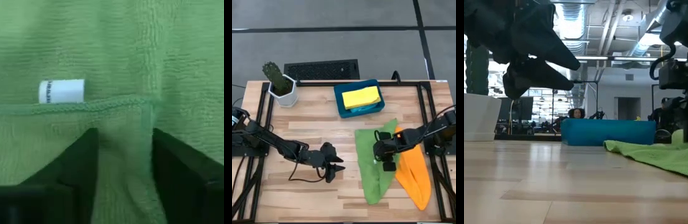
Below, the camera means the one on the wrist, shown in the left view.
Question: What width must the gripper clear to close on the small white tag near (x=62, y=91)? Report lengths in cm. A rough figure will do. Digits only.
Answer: 1

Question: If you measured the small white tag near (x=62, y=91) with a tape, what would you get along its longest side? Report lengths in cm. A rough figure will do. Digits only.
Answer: 2

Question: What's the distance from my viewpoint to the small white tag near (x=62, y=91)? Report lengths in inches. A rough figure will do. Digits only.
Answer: 4

